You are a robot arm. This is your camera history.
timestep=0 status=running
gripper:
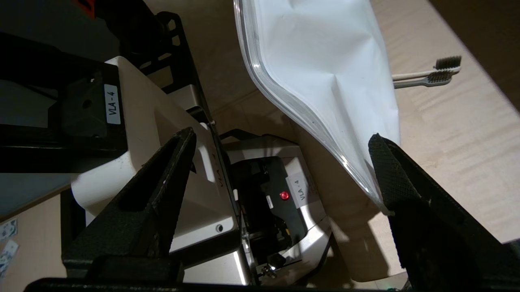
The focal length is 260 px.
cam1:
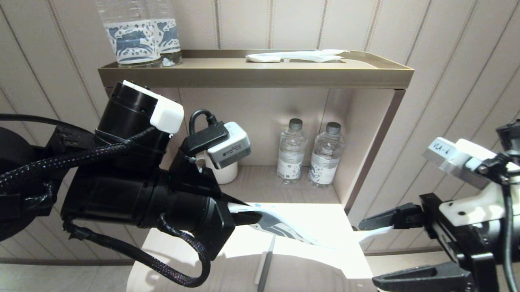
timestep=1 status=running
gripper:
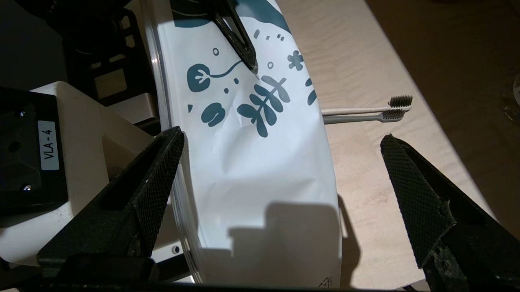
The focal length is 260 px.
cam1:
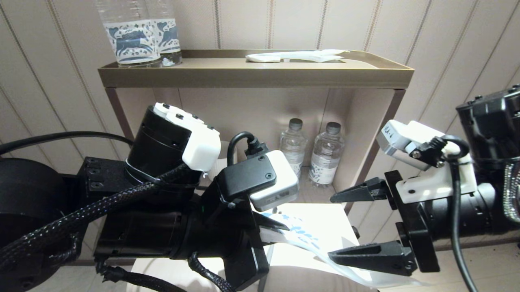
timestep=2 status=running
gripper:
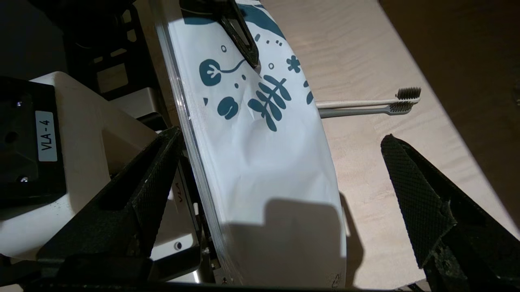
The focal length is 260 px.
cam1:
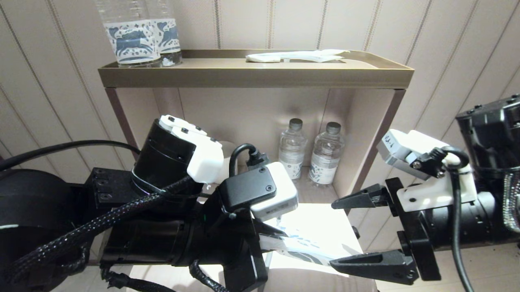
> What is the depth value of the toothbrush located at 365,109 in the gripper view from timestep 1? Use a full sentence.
The estimated depth of the toothbrush located at 365,109 in the gripper view from timestep 1 from the camera is 303mm.
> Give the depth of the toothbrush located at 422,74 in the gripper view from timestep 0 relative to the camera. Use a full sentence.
The estimated depth of the toothbrush located at 422,74 in the gripper view from timestep 0 from the camera is 288mm.
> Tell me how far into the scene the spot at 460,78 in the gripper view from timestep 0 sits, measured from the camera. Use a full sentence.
The depth of the spot at 460,78 in the gripper view from timestep 0 is 280mm.
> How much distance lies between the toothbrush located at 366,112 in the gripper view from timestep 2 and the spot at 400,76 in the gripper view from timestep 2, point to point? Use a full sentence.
Measured in 3D, the distance from the toothbrush located at 366,112 in the gripper view from timestep 2 to the spot at 400,76 in the gripper view from timestep 2 is 61mm.
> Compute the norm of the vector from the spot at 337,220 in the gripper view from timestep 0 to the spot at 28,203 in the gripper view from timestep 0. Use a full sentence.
distance from the spot at 337,220 in the gripper view from timestep 0 to the spot at 28,203 in the gripper view from timestep 0 is roughly 1688mm
